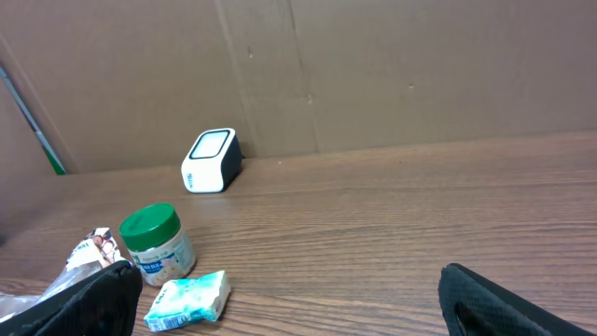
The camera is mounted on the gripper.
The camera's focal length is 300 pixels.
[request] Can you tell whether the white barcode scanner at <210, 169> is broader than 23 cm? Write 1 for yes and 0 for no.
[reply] 0
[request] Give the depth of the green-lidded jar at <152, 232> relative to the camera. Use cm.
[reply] 34.3 cm
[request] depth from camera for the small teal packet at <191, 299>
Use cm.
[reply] 30.6 cm
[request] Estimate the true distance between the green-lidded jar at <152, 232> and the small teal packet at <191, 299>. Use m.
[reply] 0.090 m
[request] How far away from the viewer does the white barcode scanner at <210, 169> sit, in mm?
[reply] 561 mm
